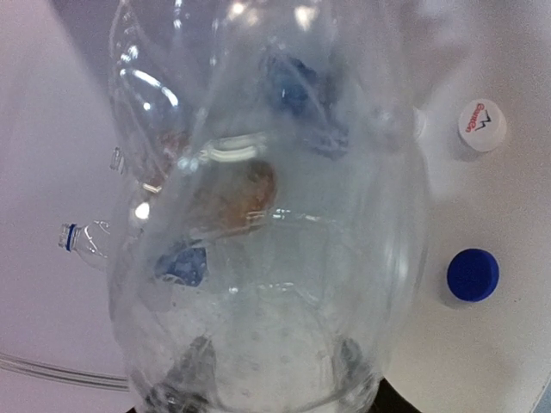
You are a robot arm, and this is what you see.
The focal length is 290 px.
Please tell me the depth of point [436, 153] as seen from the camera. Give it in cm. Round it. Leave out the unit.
18

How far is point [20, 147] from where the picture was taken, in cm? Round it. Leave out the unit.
47

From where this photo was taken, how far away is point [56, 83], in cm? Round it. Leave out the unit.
49

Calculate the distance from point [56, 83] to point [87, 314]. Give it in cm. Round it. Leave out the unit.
55

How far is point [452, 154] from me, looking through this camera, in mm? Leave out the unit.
170

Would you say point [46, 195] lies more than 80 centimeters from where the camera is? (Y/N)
N

